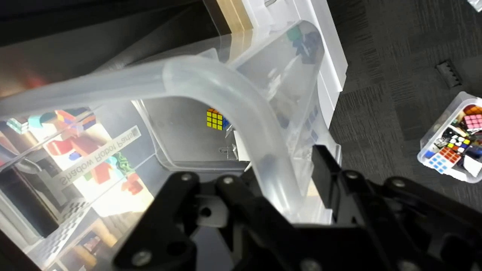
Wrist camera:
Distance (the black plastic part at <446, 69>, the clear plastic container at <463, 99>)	14.3 cm
